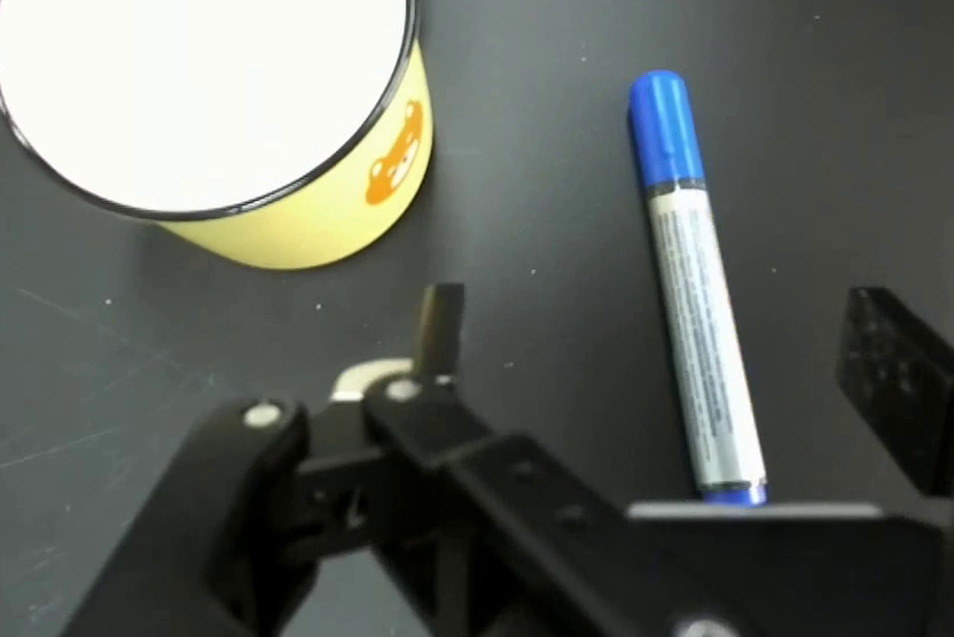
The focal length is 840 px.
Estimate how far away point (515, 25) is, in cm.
27.6
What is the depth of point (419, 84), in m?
0.211
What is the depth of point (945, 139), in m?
0.264
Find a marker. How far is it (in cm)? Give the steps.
Location: (666, 147)
Endpoints: (662, 297), (726, 283)
Size in pixels = √((726 - 662)² + (297 - 283)²) = 66 px
Real size ≈ 1.9 cm
Depth = focal length × real size / size in pixels = 840 × 1.9 / 66 = 24.2 cm
